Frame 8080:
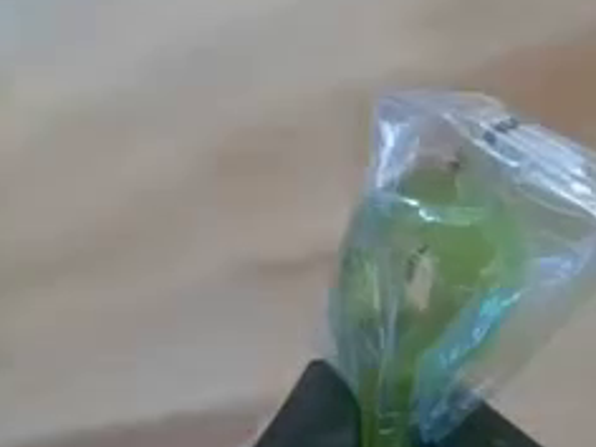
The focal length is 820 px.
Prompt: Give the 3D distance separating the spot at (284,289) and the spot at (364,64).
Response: 73 mm

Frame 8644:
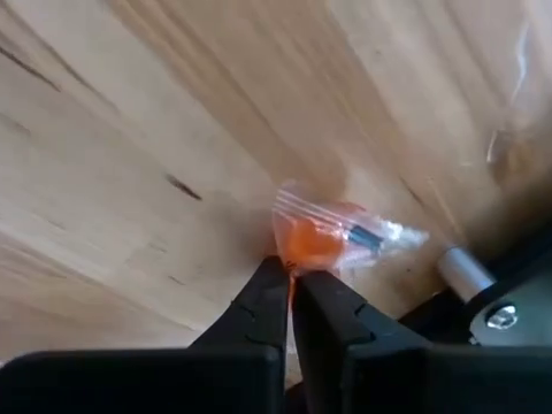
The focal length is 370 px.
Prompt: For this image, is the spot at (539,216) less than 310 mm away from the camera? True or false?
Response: true

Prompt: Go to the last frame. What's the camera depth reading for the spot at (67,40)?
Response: 67 mm

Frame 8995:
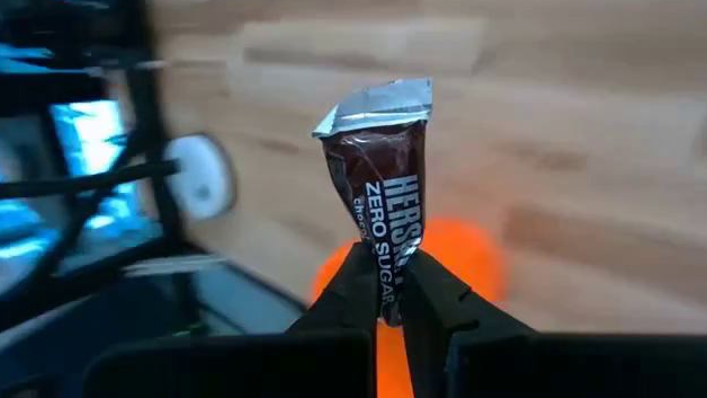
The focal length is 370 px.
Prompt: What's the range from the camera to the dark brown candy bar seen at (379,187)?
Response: 88 mm

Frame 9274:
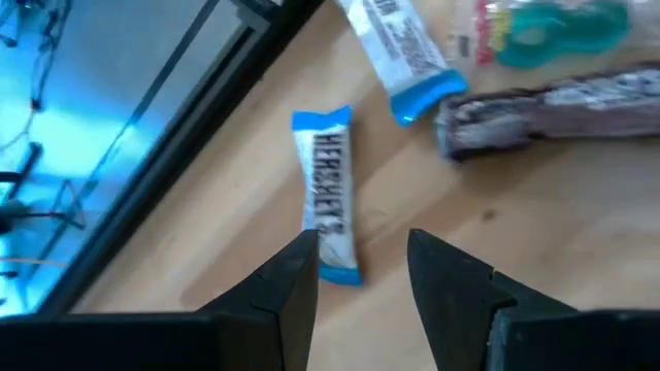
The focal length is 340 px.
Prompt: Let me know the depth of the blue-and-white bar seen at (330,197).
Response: 171 mm

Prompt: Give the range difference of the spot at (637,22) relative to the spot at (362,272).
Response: -53 mm

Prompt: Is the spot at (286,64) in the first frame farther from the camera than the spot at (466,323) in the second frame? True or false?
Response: true

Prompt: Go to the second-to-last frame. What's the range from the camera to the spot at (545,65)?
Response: 254 mm

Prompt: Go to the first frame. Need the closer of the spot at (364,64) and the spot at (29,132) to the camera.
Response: the spot at (364,64)

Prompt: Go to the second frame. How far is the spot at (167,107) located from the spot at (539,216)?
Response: 134 mm

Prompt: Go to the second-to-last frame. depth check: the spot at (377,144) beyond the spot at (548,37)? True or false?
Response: false

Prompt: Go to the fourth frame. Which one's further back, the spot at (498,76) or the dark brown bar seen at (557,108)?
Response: the spot at (498,76)

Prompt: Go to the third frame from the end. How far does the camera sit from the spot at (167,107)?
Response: 79 mm

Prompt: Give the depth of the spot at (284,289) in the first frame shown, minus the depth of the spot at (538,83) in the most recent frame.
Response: 120 mm

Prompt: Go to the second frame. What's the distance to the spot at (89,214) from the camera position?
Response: 89 mm

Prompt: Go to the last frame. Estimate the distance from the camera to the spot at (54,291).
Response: 316 mm

